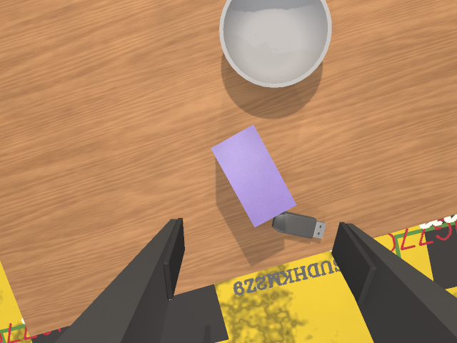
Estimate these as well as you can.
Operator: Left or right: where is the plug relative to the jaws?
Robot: right
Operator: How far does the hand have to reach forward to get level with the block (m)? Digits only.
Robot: 0.067
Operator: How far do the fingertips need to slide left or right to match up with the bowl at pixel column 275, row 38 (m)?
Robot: right 0.024
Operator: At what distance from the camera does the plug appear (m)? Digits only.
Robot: 0.201
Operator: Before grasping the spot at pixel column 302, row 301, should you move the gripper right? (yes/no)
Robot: Yes.
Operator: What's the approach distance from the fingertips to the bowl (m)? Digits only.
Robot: 0.144
